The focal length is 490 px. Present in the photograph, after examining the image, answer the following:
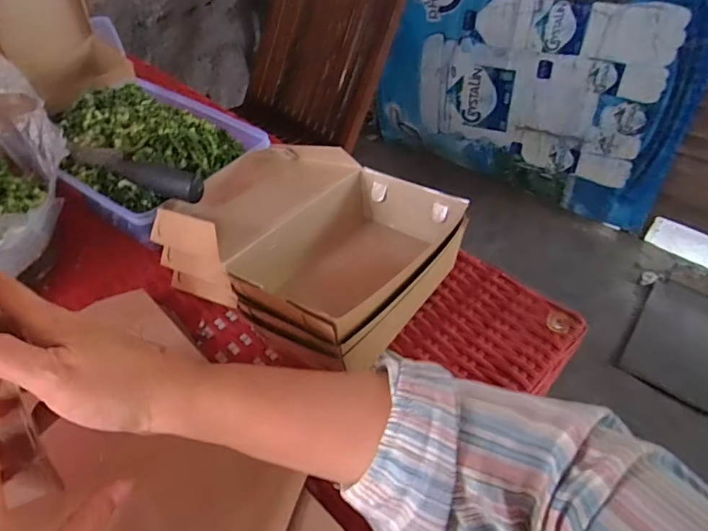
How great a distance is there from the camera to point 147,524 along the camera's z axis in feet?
0.991

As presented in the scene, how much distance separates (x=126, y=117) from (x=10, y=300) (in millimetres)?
335

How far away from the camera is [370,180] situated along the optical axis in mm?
469

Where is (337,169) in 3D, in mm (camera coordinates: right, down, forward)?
(-17, -95, 476)

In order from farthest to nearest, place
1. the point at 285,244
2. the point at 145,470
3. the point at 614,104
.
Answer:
the point at 614,104
the point at 285,244
the point at 145,470

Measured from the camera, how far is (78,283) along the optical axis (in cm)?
45.0

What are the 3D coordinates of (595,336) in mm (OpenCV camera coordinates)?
(613, 181, 1325)

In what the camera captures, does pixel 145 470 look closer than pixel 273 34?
Yes

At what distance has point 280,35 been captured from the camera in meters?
1.274

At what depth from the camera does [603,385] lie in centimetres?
128.8

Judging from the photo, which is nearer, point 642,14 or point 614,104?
point 642,14

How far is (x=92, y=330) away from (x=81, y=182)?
290mm

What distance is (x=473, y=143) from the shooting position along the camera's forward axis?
1.717 m

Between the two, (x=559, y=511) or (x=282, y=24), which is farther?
(x=282, y=24)

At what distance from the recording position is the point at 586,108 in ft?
4.781

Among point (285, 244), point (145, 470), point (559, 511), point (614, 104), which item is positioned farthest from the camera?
point (614, 104)

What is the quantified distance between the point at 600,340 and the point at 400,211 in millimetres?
1072

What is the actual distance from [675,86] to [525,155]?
1.541ft

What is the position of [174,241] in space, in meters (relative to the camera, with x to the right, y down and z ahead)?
(-0.156, -0.021, 0.409)

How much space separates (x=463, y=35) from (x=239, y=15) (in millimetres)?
715

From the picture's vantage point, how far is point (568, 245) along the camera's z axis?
5.418ft

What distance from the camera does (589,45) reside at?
133.2 centimetres

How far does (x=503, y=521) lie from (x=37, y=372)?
0.814 feet
